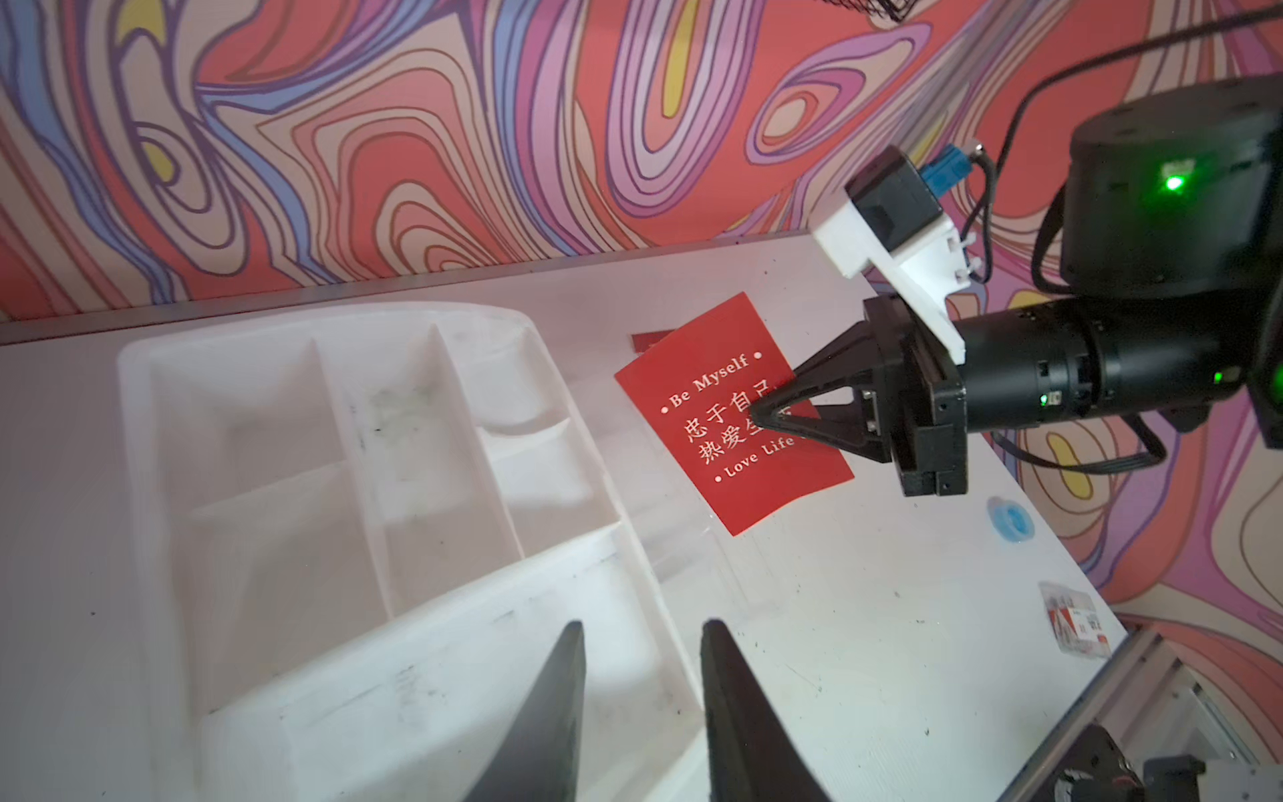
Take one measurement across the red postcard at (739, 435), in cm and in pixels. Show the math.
Actual size ≈ 13.6 cm
Edges: (677, 330), (782, 507)
Size in the image = √((782 - 677)² + (507 - 330)²) = 206 px
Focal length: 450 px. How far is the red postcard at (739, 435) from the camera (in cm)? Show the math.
Depth = focal length · actual size / size in the image = 450 · 13.6 / 206 = 29.7 cm
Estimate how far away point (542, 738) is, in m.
0.065
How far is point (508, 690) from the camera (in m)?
0.205
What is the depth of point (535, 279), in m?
0.593
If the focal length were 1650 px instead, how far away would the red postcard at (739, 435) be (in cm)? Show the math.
Depth = focal length · actual size / size in the image = 1650 · 13.6 / 206 = 108.9 cm
